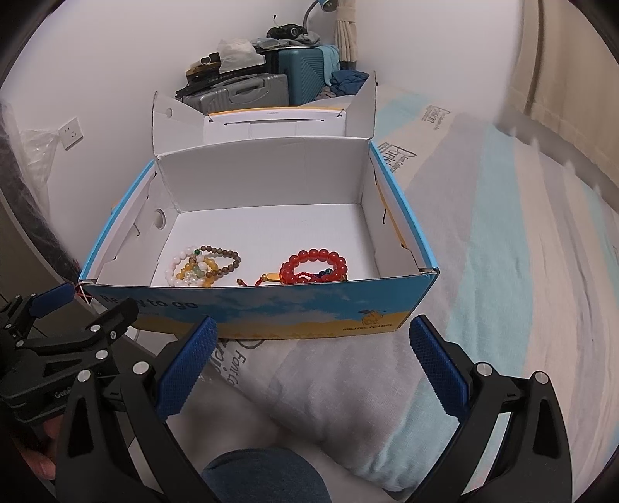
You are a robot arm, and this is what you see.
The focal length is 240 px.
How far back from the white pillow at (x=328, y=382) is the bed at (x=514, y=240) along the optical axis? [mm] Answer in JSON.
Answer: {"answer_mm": 135}
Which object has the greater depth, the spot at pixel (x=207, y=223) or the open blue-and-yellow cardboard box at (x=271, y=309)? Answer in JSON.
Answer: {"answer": "spot at pixel (x=207, y=223)"}
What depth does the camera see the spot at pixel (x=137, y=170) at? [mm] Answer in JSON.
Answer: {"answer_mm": 745}
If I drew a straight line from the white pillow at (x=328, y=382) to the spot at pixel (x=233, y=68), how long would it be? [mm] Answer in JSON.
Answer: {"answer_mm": 1032}
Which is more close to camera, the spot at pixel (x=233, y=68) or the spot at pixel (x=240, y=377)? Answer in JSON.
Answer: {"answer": "spot at pixel (x=240, y=377)"}
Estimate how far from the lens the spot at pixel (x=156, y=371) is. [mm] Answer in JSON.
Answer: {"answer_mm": 60}
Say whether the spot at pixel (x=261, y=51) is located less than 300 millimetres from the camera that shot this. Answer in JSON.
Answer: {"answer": false}
